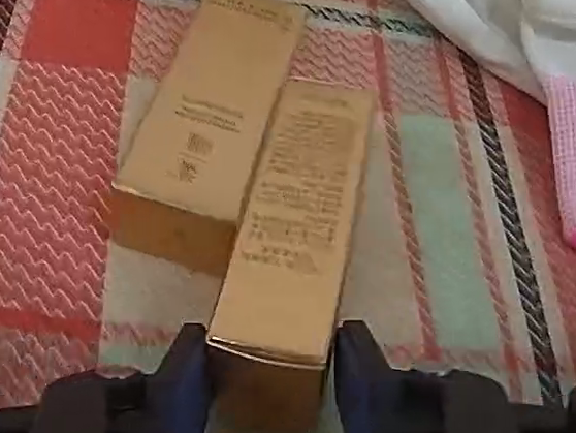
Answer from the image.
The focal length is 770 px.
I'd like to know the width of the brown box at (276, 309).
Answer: approx. 22 mm
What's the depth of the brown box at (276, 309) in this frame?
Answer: approx. 142 mm
